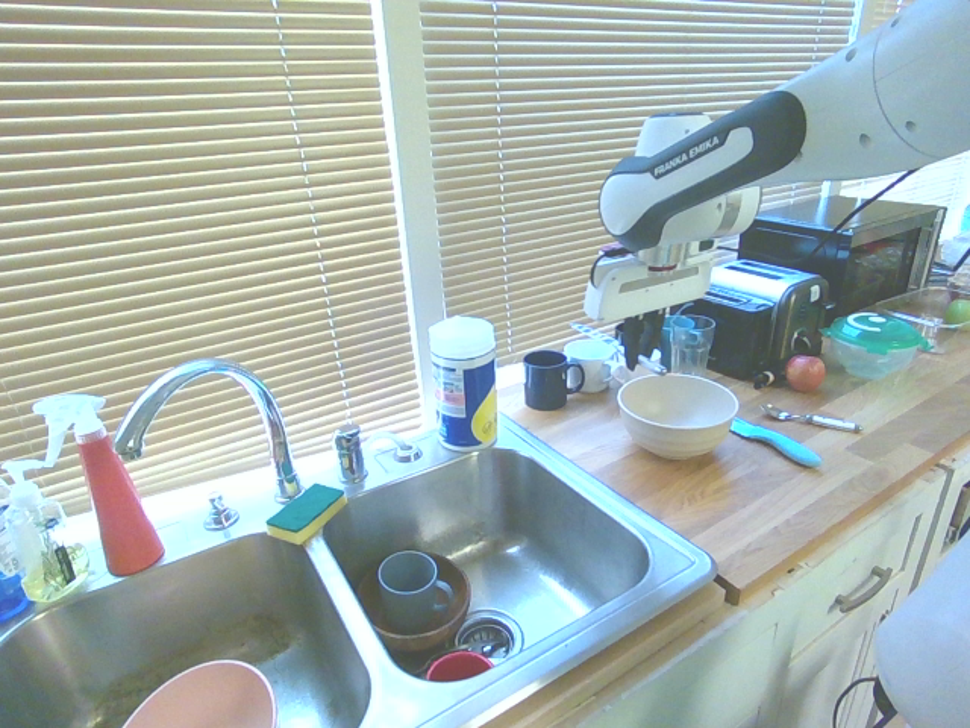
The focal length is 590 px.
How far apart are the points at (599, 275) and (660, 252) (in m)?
0.080
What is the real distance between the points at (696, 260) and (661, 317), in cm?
9.4
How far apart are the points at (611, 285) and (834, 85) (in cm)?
35.7
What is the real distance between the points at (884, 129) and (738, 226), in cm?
23.9
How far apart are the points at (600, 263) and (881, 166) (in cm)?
34.7
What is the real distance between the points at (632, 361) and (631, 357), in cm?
0.7
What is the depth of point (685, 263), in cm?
80.3
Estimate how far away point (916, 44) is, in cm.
38.8
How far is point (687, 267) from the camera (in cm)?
82.1
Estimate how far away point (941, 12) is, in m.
0.375
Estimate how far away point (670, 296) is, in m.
0.828
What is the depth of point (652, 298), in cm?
81.3
